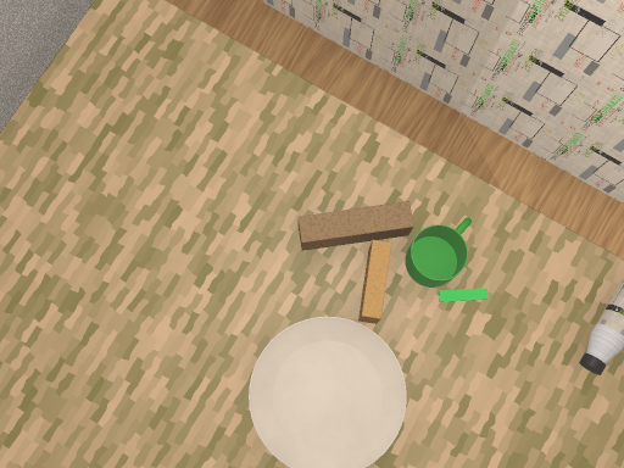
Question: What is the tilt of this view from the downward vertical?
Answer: Approx. 12 degrees

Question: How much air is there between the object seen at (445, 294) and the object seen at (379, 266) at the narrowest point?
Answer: Approx. 7 cm

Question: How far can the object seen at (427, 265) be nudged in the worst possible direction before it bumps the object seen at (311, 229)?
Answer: Approx. 1 cm

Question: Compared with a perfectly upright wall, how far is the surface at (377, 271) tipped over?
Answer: Approx. 90 degrees

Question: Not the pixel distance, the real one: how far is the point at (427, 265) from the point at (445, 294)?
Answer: Approx. 5 cm

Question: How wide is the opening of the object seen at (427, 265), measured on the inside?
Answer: Approx. 7 cm

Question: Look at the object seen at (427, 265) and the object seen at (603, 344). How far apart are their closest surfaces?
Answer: Approx. 19 cm

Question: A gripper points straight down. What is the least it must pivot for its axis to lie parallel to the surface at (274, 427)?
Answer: Approx. 68 degrees

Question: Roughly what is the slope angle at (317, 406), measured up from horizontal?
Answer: Approx. 0 degrees

